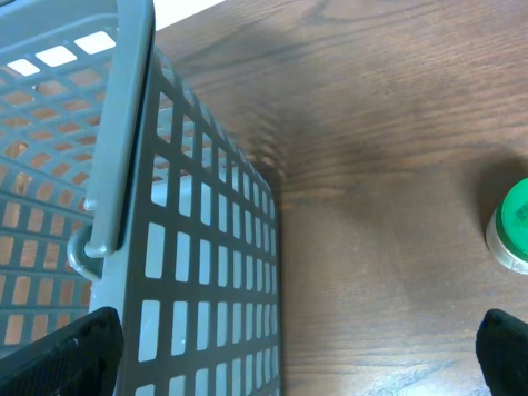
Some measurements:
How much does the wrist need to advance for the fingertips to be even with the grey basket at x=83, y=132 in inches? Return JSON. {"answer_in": 9.8}
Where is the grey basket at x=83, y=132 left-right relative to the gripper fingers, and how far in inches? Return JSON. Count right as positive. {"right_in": -7.8}
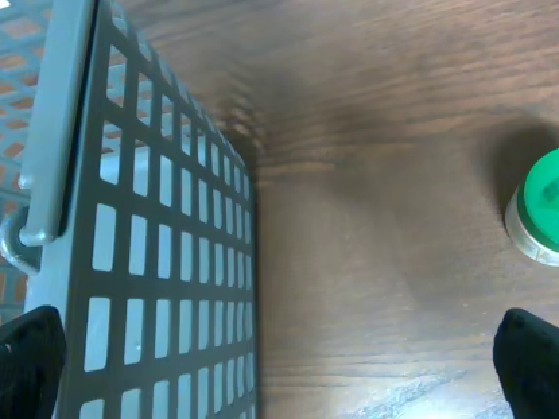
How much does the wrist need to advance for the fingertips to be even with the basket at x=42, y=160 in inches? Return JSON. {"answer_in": 1.9}
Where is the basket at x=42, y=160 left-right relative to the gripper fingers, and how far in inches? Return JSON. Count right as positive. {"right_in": -2.8}
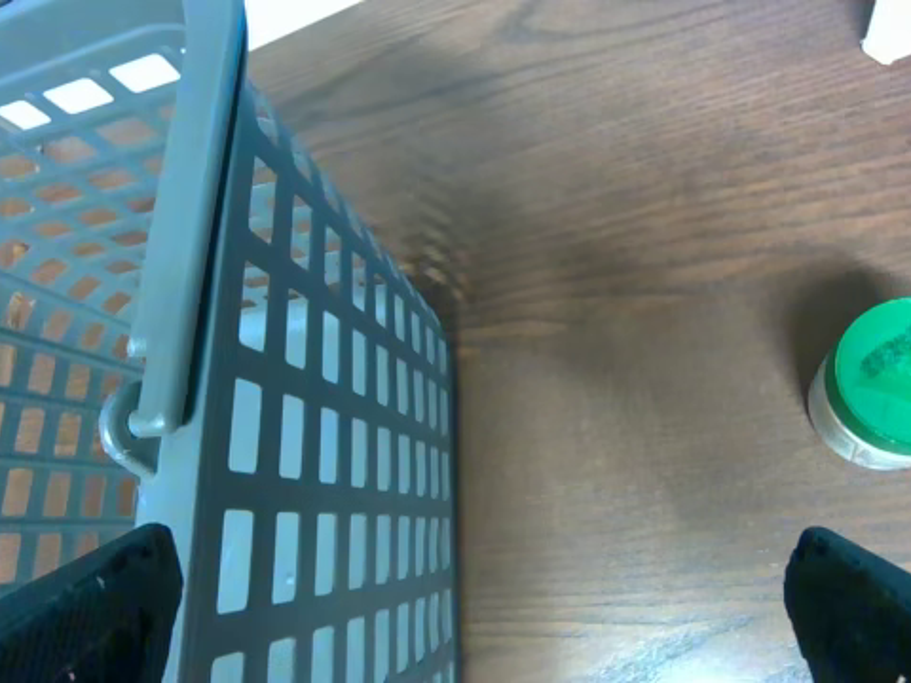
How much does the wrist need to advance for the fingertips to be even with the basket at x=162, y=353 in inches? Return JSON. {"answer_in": 1.7}
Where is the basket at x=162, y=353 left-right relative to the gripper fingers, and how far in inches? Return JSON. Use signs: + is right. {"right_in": -2.6}
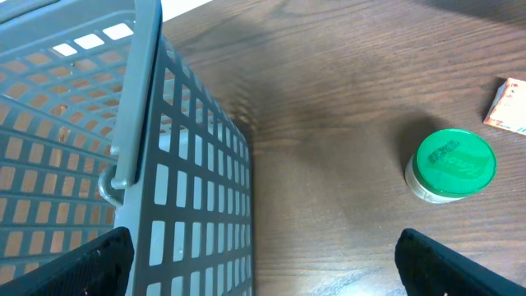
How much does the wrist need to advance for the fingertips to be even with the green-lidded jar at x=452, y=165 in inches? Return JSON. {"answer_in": 5.8}
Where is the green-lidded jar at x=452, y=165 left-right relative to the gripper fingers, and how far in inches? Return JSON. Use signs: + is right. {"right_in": 7.0}
